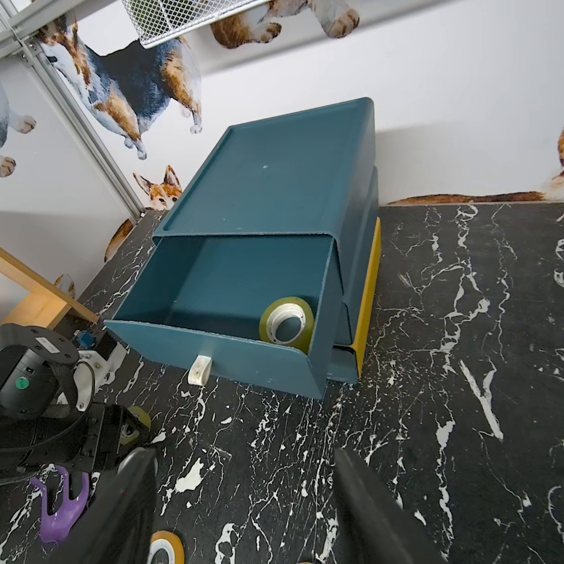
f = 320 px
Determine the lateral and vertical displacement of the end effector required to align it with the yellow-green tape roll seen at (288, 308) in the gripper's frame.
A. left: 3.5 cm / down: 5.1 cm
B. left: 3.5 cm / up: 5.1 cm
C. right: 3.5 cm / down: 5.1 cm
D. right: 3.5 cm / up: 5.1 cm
C.

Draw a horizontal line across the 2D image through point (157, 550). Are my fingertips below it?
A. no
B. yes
A.

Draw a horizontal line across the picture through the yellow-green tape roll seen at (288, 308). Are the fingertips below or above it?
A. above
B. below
B.

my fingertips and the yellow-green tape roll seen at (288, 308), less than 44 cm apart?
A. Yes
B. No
A.

